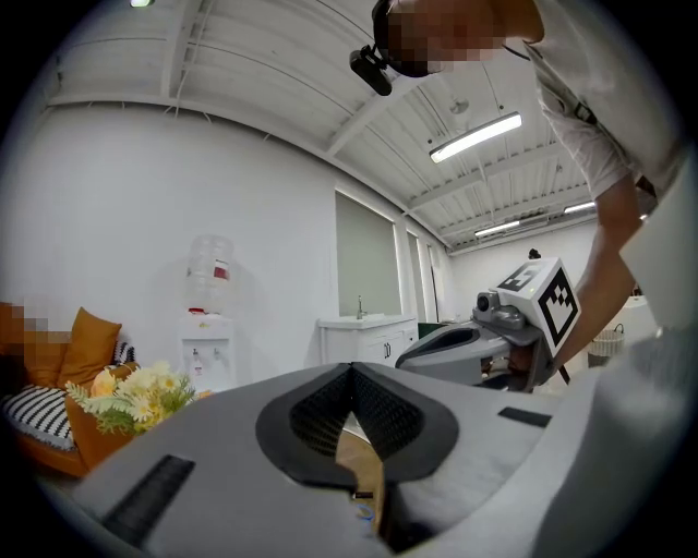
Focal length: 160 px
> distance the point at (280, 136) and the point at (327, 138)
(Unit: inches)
23.4in
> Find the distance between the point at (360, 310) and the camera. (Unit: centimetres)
184.0cm
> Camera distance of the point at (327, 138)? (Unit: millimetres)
1695mm
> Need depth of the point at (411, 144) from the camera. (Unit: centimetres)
178.6cm
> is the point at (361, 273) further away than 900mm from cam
Yes
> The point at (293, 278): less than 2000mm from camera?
Yes
